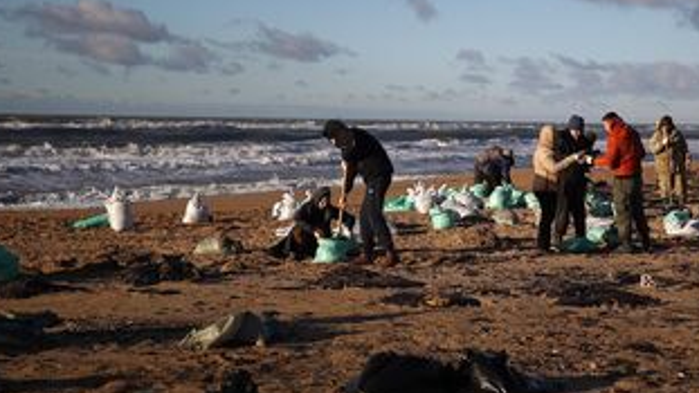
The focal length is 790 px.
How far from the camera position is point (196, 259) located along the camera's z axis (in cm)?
1131

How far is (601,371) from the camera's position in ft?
17.8

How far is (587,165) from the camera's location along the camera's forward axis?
11.0 meters

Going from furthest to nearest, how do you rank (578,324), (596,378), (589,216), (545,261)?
(589,216) → (545,261) → (578,324) → (596,378)

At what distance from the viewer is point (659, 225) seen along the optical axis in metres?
13.6

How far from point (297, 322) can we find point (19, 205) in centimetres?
1455

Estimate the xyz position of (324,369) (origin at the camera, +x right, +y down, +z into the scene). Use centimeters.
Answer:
(-15, 120, 571)

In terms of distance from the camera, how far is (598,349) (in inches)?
236

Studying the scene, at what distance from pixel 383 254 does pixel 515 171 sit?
2173cm

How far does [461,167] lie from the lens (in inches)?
1326

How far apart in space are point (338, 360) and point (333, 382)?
1.82 feet

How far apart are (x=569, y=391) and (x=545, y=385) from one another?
164 mm

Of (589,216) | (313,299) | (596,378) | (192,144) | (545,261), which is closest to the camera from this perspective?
(596,378)

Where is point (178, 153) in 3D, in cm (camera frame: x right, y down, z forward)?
(-779, -207, 3867)

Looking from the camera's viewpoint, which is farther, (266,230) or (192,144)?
(192,144)

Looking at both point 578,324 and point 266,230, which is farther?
point 266,230

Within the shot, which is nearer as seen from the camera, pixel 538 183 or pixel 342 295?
pixel 342 295

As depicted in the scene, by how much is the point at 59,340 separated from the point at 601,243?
24.7 ft

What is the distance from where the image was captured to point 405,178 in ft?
91.9

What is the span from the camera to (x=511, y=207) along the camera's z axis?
1489cm

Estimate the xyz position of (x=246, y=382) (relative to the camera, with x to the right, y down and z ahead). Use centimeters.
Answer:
(-54, 102, 457)

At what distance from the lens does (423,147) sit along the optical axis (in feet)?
162

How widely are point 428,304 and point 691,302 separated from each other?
8.89 feet
